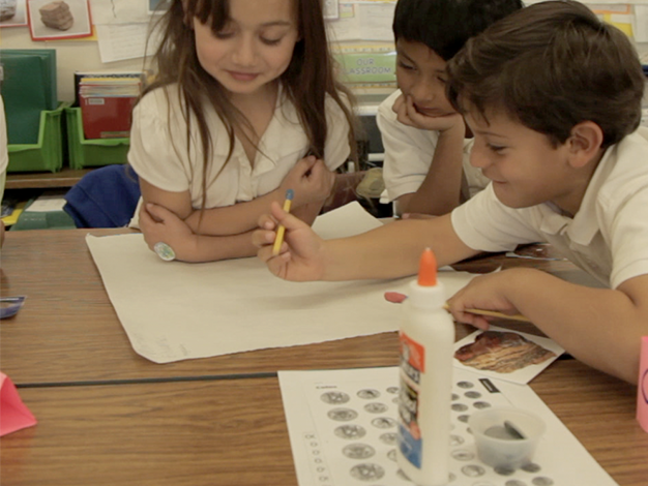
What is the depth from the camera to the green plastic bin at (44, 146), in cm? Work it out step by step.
Edges: (42, 110), (42, 172)
Physical span across the view ≈ 18.5 cm
Span in pixels = 172 - 110 = 62 px
Focal length ≈ 800 px
Distance = focal length · physical span / span in pixels = 800 · 18.5 / 62 = 238.7 cm
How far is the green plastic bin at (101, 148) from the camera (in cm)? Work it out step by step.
Edges: (67, 138), (129, 138)
Physical span across the view ≈ 19.0 cm
Span in pixels = 129 - 67 = 62 px
Distance = focal length · physical span / span in pixels = 800 · 19.0 / 62 = 245.2 cm
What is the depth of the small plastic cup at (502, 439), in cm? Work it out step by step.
Edges: (469, 426), (544, 426)
Physical span across the view ≈ 6.0 cm
Span in pixels = 544 - 469 = 75 px
Distance = focal length · physical span / span in pixels = 800 · 6.0 / 75 = 64.0 cm
